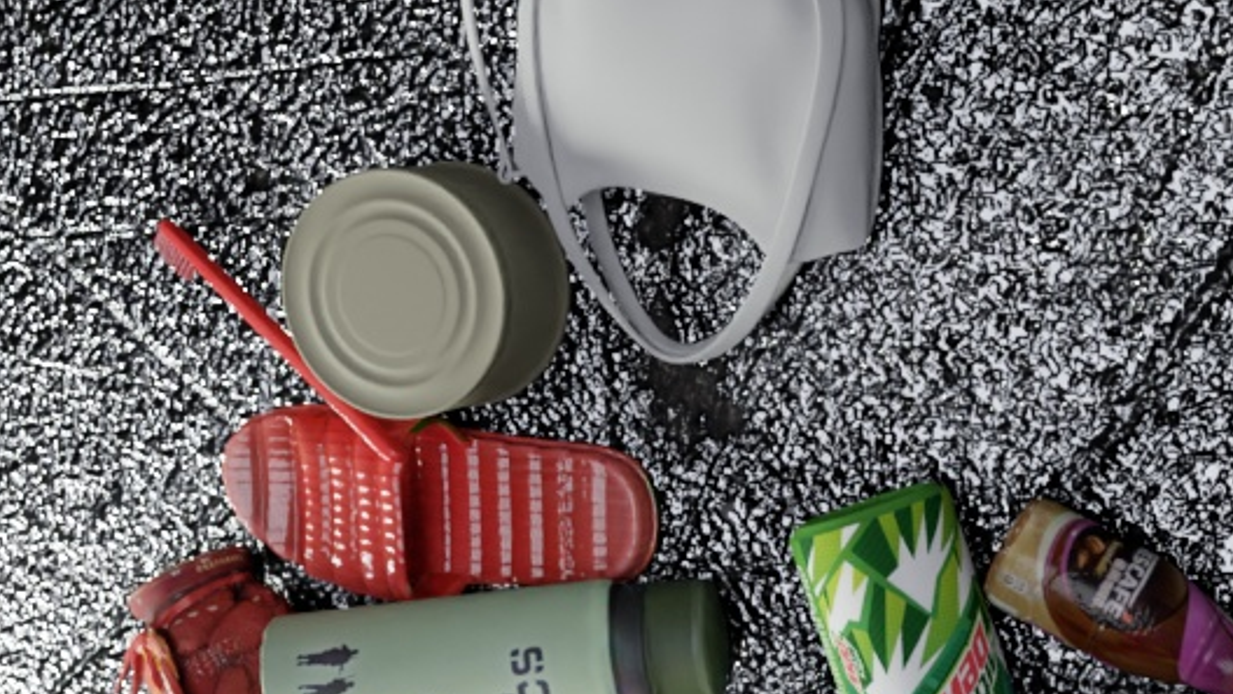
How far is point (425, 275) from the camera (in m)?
1.06
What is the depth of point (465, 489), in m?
1.10
